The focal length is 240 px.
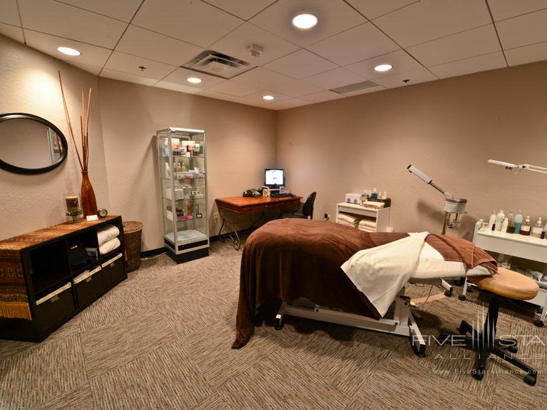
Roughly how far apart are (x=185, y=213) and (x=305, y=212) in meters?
1.90

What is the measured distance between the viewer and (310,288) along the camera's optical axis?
1876 mm

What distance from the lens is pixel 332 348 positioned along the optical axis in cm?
190

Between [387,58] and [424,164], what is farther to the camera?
[424,164]

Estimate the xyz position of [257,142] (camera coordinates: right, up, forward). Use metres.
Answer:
(-0.31, 1.20, 4.62)

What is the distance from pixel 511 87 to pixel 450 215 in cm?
144

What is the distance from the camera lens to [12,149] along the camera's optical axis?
2023 mm

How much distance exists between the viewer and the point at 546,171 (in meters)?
2.14

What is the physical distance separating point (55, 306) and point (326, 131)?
4.03 metres

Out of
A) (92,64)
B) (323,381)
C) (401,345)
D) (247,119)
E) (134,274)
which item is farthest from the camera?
(247,119)

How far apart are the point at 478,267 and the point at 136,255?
3.51 metres

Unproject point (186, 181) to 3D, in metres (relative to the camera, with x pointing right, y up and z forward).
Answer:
(-1.28, 0.35, 3.55)

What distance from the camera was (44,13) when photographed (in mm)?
1582

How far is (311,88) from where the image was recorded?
3268mm

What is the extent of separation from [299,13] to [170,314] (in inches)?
105

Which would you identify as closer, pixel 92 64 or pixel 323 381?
pixel 323 381

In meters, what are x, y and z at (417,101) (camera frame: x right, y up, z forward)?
(1.84, 1.32, 3.07)

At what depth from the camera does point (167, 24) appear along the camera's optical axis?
172cm

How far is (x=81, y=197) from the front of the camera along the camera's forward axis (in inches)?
101

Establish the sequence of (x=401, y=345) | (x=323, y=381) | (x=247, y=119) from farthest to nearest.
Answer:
(x=247, y=119) > (x=401, y=345) > (x=323, y=381)

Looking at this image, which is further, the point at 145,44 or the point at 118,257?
the point at 118,257

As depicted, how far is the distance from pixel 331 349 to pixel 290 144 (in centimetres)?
365

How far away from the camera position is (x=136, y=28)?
1.77 m
